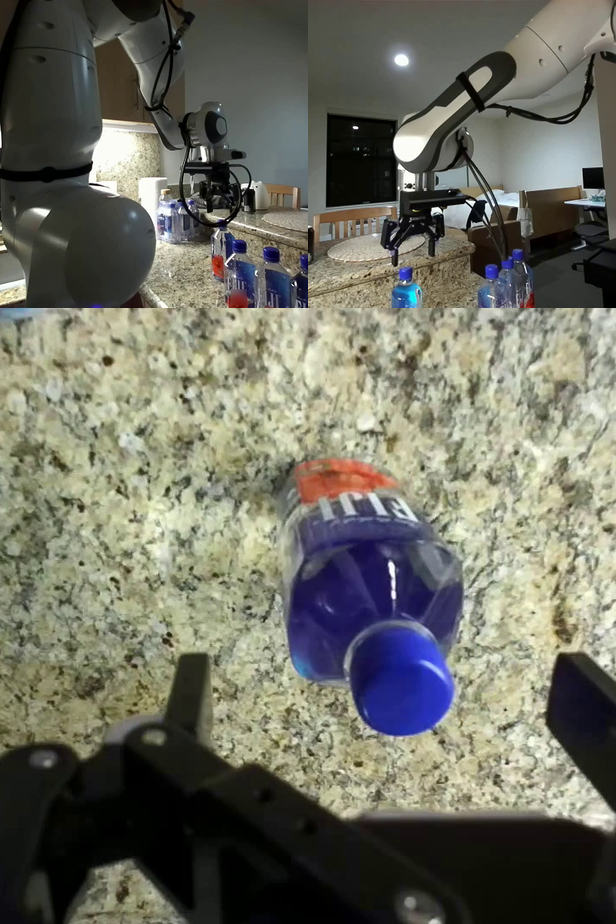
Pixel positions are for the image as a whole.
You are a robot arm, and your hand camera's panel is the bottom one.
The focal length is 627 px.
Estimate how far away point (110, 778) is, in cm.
11.2
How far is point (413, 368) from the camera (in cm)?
31.5
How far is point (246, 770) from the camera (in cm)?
9.8
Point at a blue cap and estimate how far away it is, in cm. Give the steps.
Position in the image: (404, 684)
Endpoints: (378, 626), (419, 733)
Size in pixels = √((419 − 378)² + (733 − 626)²) = 115 px
Physical size ≈ 3.6 cm
Distance from the camera = focal length × physical size ÷ size in pixels = 627 × 3.6 ÷ 115 = 19.6 cm
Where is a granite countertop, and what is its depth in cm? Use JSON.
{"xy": [15, 564], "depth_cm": 35.7}
